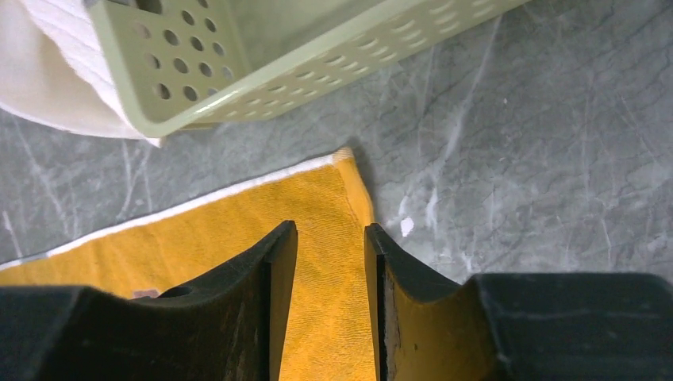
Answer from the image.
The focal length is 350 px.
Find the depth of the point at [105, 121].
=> 23.7 cm.
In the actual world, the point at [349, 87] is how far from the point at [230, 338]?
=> About 15.6 cm, straight-line.
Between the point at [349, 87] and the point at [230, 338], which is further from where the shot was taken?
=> I'd go with the point at [349, 87].
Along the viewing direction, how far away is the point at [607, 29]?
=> It's 14.7 cm away.
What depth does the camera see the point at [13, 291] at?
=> About 3.4 cm from the camera.
